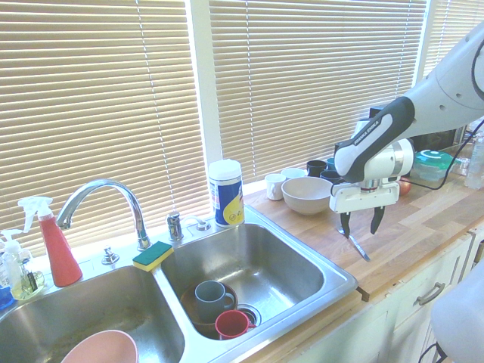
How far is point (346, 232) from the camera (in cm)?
86.3
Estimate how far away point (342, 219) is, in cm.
85.8
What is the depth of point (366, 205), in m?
0.832
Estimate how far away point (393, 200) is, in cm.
84.6
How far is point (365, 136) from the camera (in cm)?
60.0
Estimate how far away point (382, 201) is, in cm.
83.9
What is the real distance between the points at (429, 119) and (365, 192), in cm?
35.2
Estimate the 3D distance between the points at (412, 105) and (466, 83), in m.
0.085
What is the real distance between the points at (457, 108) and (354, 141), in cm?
20.0
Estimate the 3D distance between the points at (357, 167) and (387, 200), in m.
0.271
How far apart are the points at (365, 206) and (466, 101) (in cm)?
43.3
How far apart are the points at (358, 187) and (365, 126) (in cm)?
25.1
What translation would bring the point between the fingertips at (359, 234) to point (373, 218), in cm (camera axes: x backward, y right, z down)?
1.1, 3.6, -4.9
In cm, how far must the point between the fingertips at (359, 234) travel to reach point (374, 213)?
7.8
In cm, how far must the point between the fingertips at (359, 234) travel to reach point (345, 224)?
7.9
